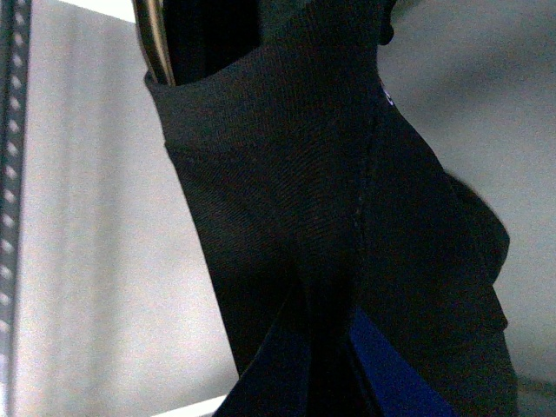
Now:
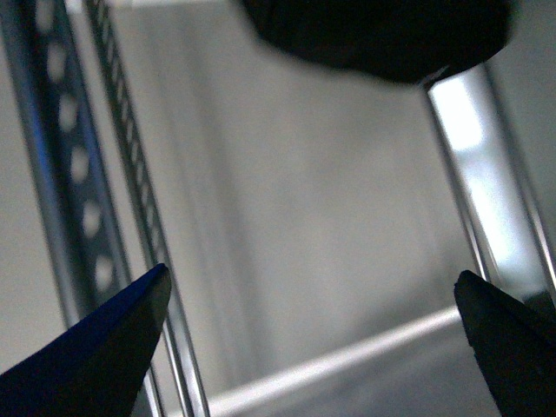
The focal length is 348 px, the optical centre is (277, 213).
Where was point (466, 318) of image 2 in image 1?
on the gripper
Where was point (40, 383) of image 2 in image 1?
on the gripper
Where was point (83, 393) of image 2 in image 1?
on the gripper
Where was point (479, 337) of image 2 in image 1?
on the gripper
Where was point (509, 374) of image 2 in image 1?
on the gripper
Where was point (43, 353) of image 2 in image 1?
on the gripper
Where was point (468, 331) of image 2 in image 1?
on the gripper
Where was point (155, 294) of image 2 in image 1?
on the gripper
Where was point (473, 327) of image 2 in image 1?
on the gripper
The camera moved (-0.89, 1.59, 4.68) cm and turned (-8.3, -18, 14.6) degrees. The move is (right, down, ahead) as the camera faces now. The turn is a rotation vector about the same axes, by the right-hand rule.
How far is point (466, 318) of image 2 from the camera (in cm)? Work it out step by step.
Same point in image 1: it moves with the camera, so can't triangulate
Depth by eye ≈ 9.4 cm
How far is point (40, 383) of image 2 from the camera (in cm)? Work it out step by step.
Same point in image 1: it moves with the camera, so can't triangulate
Depth by eye ≈ 5.8 cm
